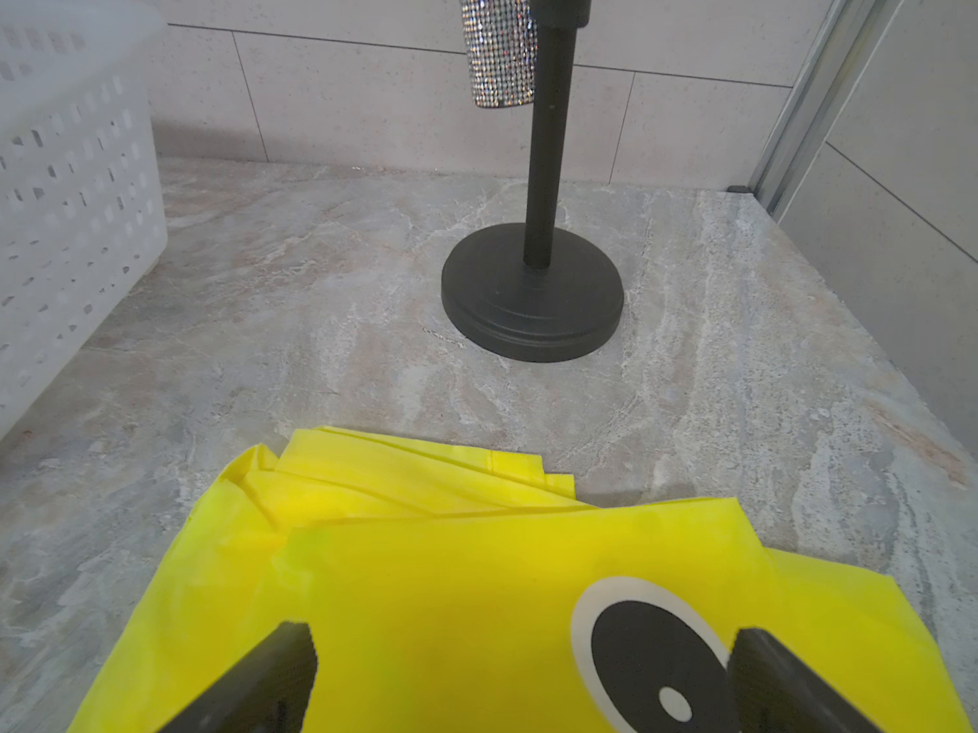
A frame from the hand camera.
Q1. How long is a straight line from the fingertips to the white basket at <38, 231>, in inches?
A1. 9.1

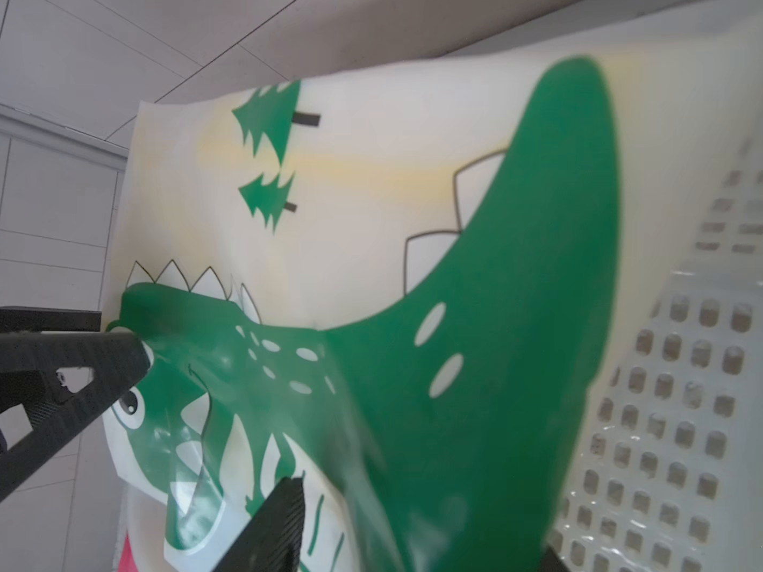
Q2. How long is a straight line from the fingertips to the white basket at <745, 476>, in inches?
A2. 5.7

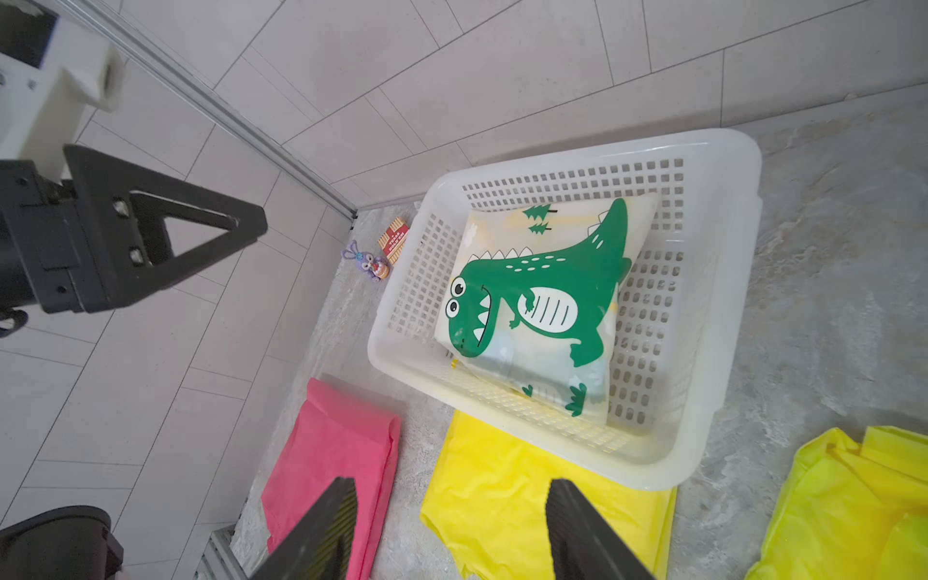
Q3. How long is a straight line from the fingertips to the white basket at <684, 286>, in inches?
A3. 13.1

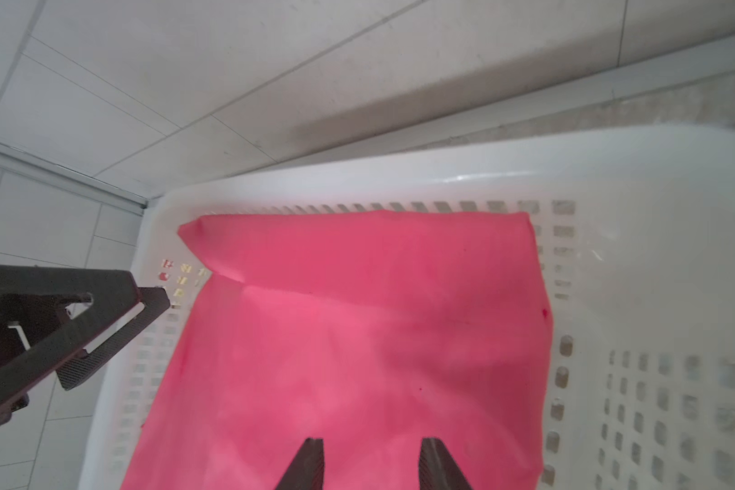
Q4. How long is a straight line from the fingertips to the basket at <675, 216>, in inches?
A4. 4.1

